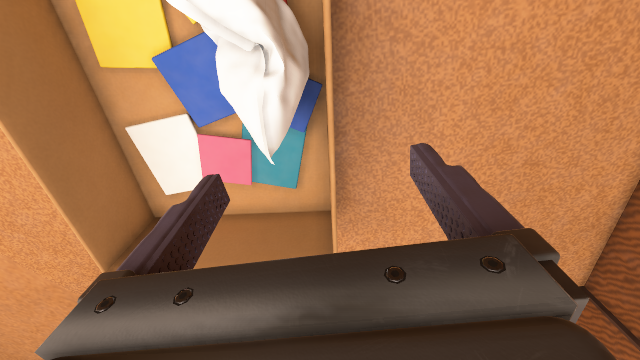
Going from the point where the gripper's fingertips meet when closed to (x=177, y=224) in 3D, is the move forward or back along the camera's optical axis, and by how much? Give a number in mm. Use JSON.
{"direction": "back", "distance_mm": 40}

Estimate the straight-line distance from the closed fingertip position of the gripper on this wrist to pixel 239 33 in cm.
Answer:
25.9

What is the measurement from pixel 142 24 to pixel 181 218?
1.578 feet

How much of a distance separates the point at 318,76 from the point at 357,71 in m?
0.074

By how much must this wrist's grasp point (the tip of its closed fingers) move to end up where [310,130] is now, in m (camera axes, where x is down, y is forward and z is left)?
(-0.099, 0.377, 0.016)

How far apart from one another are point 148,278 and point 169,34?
50.9cm

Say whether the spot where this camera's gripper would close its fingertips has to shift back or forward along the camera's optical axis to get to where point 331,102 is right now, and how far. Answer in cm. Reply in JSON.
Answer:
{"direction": "forward", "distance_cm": 17.9}

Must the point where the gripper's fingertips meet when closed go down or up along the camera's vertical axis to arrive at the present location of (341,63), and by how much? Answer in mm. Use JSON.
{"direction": "up", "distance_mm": 211}

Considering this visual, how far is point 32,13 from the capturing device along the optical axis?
393 millimetres

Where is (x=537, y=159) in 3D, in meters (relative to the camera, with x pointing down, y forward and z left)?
(-0.045, 0.568, -0.481)

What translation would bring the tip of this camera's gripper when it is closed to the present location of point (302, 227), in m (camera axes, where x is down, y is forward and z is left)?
(0.111, 0.429, 0.036)

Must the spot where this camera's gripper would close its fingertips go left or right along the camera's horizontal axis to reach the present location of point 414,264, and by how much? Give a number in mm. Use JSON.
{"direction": "right", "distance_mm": 25}

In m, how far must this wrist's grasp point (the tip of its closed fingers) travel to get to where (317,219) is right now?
0.461

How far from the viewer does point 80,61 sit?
0.466 meters

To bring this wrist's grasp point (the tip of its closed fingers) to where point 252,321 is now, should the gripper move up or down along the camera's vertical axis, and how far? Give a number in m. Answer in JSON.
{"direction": "down", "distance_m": 0.033}

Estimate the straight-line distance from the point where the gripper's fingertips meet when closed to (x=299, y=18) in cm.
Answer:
38.8

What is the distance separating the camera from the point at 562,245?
0.696 m

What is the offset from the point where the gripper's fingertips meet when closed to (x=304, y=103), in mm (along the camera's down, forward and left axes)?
(-143, 339, 26)

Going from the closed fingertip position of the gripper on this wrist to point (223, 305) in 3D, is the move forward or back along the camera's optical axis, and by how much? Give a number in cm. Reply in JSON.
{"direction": "back", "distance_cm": 9.5}

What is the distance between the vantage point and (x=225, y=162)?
552 mm
